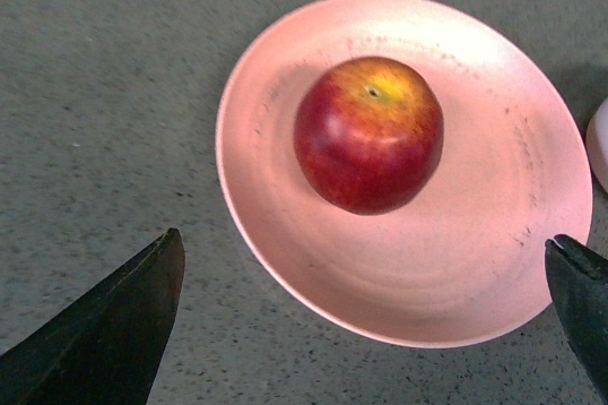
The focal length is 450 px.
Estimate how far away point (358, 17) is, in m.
0.312
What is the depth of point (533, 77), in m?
0.301
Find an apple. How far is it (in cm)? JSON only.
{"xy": [368, 119], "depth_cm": 20.9}
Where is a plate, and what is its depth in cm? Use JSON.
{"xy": [444, 272], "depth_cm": 25.6}
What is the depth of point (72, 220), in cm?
23.7
